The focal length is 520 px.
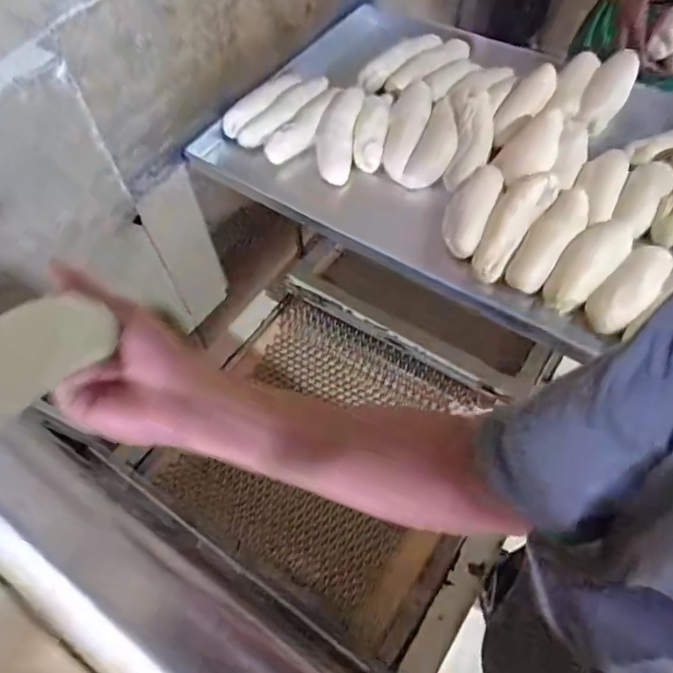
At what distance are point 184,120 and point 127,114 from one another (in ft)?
0.307

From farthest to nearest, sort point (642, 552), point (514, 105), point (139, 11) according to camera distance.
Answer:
point (514, 105) > point (139, 11) > point (642, 552)

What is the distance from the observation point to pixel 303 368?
793mm

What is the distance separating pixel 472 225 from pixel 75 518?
505 mm

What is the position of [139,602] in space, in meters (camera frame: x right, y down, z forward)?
(-0.142, 0.192, 0.369)

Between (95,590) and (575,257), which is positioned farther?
(575,257)

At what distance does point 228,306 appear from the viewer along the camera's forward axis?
976 mm

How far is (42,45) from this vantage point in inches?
21.08

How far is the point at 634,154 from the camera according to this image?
0.672 meters

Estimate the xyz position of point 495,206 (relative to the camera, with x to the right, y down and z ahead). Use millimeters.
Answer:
(187, -154, 628)

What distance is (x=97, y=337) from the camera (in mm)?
316

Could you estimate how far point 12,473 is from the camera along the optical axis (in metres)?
0.423

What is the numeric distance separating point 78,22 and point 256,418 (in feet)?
1.555

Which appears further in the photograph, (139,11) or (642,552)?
(139,11)

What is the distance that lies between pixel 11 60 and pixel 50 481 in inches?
16.42

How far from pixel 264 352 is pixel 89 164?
1.189ft

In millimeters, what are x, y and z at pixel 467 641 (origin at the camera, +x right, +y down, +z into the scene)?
(337, 785, 1340)

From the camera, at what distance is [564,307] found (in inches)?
23.01

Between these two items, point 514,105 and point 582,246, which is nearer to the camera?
point 582,246

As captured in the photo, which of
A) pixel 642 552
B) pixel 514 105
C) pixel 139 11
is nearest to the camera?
pixel 642 552

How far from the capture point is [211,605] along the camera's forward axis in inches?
14.70

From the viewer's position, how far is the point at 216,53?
72.8cm

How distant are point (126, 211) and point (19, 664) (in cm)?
53.6
